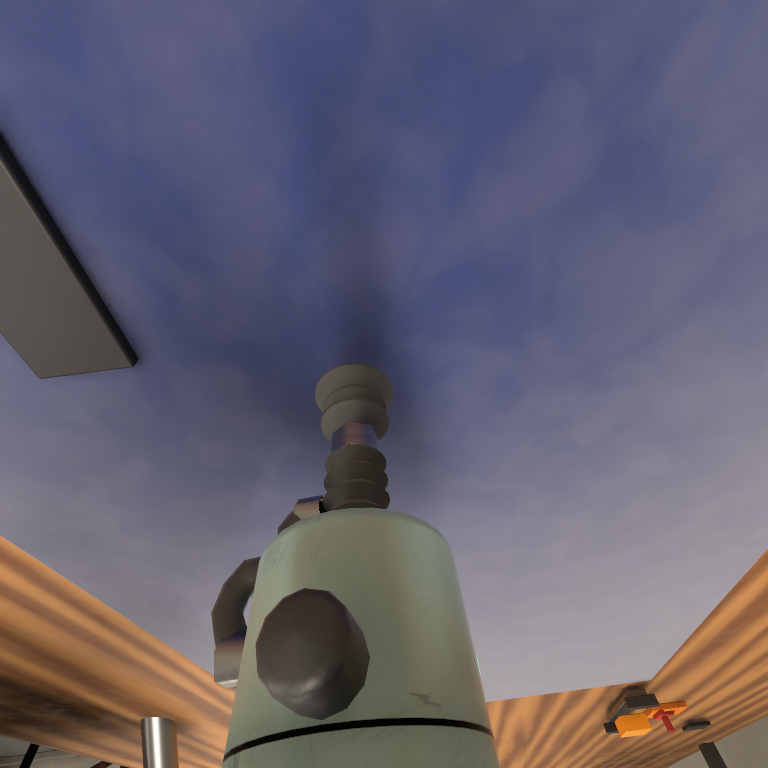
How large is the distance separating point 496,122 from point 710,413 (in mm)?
240

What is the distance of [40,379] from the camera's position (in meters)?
0.207

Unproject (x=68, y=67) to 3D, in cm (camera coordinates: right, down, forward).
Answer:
(-10.6, -10.6, 13.1)

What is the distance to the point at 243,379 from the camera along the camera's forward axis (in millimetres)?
217

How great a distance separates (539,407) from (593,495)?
0.398 ft

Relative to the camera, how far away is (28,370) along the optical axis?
203 mm

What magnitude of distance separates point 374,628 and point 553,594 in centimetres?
46.1

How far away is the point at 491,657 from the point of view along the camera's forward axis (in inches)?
21.52

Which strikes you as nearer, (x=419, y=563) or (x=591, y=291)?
(x=419, y=563)

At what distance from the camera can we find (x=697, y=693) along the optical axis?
2.741 ft

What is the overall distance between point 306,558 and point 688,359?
0.846 ft

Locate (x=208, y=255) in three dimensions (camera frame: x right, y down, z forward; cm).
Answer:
(-7.8, -5.7, 17.3)

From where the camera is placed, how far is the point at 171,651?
1.603 feet

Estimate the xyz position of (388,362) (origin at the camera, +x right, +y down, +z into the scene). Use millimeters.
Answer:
(2, -12, 216)

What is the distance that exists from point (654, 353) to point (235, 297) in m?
0.232

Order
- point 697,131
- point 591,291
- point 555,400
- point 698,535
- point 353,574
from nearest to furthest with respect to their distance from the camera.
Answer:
point 353,574 → point 697,131 → point 591,291 → point 555,400 → point 698,535

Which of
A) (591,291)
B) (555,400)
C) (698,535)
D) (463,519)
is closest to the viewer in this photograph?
(591,291)

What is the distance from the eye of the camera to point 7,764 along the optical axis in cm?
368.5

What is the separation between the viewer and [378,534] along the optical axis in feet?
0.216

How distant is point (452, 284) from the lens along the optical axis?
7.47 inches

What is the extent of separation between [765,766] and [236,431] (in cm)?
486.7

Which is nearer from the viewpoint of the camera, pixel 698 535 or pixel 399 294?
pixel 399 294

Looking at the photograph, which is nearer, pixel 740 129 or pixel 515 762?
pixel 740 129
